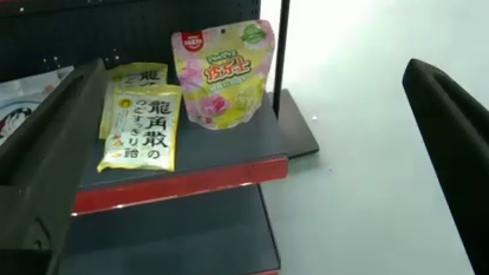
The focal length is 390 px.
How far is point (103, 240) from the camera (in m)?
1.01
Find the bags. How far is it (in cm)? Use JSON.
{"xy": [225, 74], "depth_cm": 67.5}
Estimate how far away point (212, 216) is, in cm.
107.1
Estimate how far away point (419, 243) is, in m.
1.21
